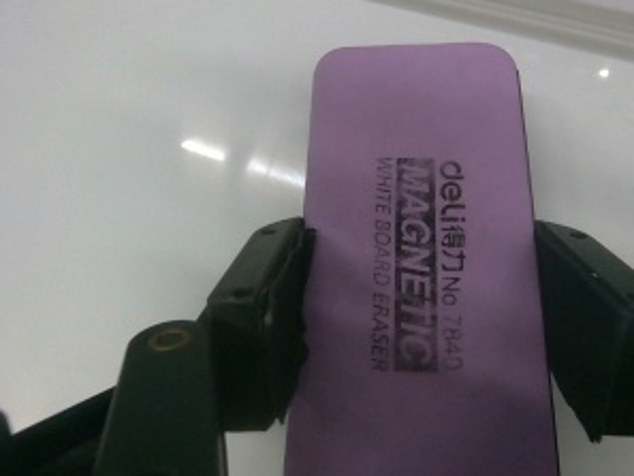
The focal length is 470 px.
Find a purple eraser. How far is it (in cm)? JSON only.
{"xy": [423, 413], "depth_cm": 7.9}
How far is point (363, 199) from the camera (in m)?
0.09
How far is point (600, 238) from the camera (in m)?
0.13
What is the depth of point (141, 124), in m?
0.15
